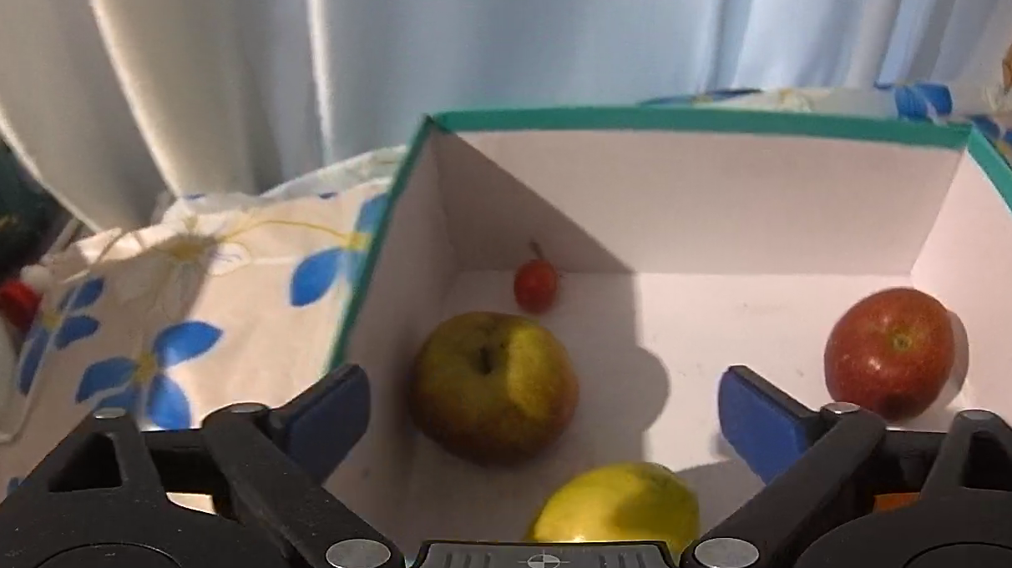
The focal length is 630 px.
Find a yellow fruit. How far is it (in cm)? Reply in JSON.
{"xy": [615, 503], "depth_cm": 19.0}
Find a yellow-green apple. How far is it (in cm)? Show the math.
Position in the image: (494, 386)
Edges: (415, 359), (573, 416)
Size in pixels = √((573 - 415)² + (416 - 359)²) = 168 px
Physical size ≈ 6.7 cm
Depth = focal length · physical size / size in pixels = 630 · 6.7 / 168 = 25.1 cm
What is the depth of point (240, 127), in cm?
41.4
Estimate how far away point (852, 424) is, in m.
0.089
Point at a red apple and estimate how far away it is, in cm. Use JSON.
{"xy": [891, 353], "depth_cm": 24.0}
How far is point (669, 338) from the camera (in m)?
0.310
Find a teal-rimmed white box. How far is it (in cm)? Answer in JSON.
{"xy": [707, 123], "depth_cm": 27.8}
